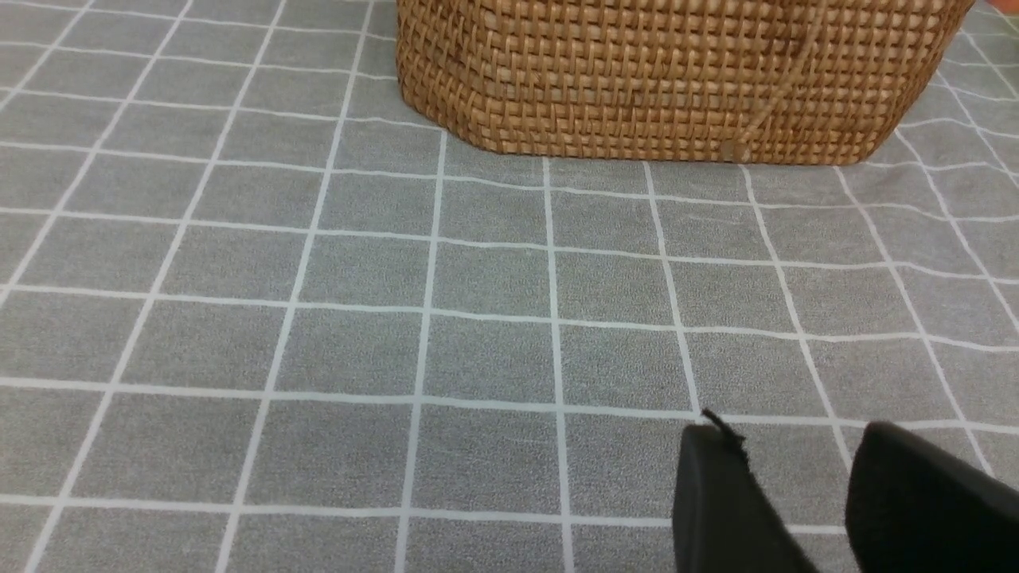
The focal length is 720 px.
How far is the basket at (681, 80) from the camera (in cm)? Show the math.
Actual size: about 23.9 cm
Edge pixels: (400, 82), (927, 82)
Apparent size = 927 - 400 = 527 px
Distance = focal length * actual size / apparent size = 720 * 23.9 / 527 = 32.7 cm
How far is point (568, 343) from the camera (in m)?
0.254
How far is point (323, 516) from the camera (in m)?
0.201
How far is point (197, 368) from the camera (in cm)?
23.0
